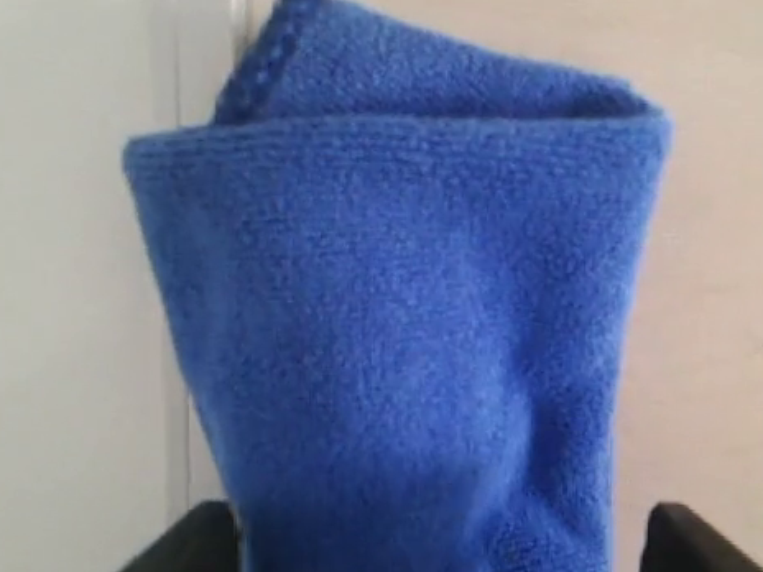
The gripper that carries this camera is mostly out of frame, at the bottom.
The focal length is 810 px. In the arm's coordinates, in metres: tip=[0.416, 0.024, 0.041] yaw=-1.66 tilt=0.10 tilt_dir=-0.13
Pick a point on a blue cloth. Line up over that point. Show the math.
Blue cloth: pixel (420, 311)
Spot straight below the gripper: (445, 521)
Gap right in the image ≈ -0.004 m
Gap up in the image ≈ 0.035 m
Image right, in the arm's axes = (cos(yaw), sin(yaw)) = (cos(-1.66), sin(-1.66)) = (-0.089, -0.996)
Image up, in the arm's axes = (-sin(yaw), cos(yaw)) = (0.996, -0.089)
Move = gap right × image right + gap up × image up = -0.004 × (-0.089, -0.996) + 0.035 × (0.996, -0.089) = (0.035, 0.001) m
New position = tip + move = (0.416, 0.024) + (0.035, 0.001) = (0.451, 0.025) m
Distance to move = √(0.035² + 0.001²) = 0.035 m
Already lined up (within 0.02 m)? 0.035 ≥ 0.02, so no
